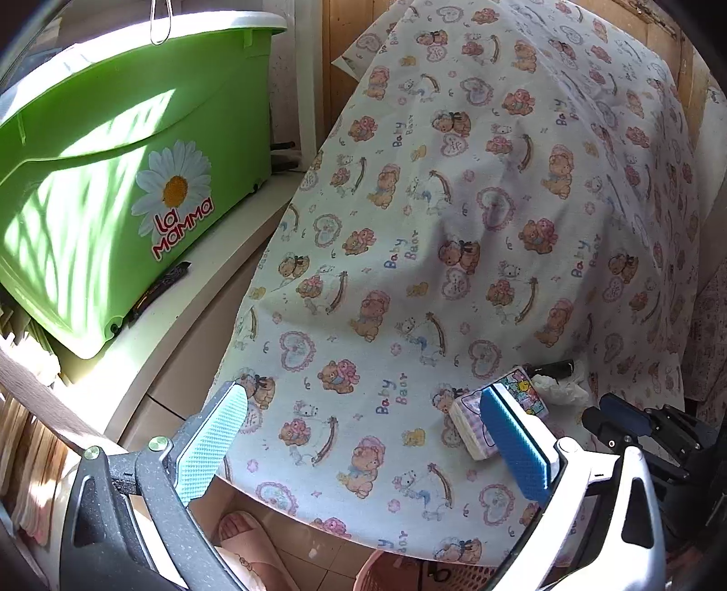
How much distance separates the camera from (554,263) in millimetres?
190

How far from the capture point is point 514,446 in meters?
0.076

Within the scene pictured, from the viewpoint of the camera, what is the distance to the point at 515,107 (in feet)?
0.599

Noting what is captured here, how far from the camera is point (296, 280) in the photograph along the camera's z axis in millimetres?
250

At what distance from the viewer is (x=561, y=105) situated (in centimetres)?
15.1

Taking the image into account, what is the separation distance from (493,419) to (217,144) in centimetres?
36.5

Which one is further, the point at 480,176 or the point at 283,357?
the point at 283,357

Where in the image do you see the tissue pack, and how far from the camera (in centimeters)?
[472, 423], 17.9 centimeters

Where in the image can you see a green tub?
(112, 181)

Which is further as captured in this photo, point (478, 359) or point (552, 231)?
point (478, 359)

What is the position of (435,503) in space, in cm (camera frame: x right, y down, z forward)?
(5.5, 14.9, 16.4)

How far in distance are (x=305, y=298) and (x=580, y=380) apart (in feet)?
0.904

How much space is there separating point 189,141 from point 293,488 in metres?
0.340

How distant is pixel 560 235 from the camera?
0.181m

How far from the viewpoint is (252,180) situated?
365 millimetres

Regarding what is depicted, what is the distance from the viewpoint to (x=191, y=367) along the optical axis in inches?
11.00

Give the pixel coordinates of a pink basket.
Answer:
(386, 571)

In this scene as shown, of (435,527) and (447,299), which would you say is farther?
(447,299)

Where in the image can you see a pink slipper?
[245,542]

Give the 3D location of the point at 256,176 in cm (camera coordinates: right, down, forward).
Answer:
(-15.9, -19.2, 37.0)
